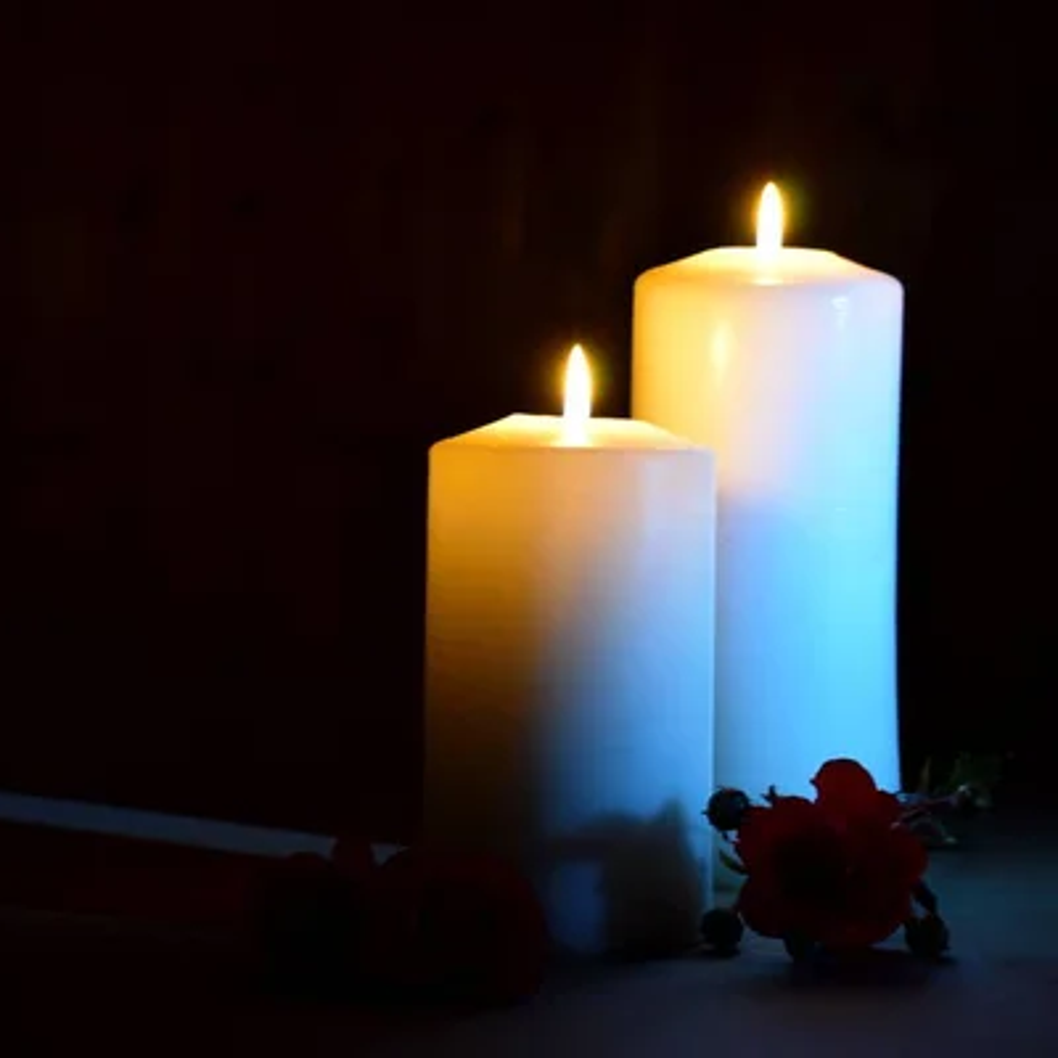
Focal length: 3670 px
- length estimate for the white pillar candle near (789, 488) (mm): 160
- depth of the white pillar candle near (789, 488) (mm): 968
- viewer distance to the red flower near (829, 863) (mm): 870
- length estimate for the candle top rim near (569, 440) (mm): 66
